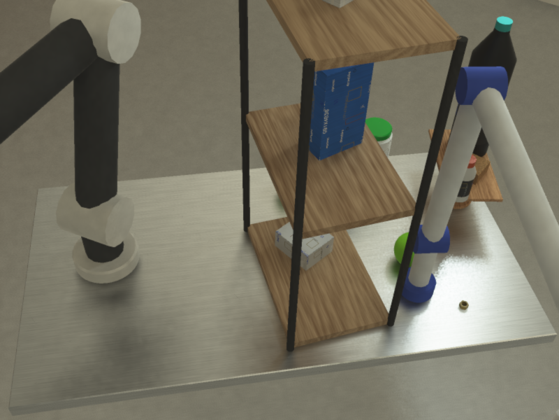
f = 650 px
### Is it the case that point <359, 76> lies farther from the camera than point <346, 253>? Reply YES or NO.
NO

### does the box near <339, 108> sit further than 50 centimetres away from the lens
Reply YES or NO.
YES

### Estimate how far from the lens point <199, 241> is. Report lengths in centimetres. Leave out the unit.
139

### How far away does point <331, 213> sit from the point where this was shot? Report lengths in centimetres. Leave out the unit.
101

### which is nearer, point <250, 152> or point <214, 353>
point <214, 353>

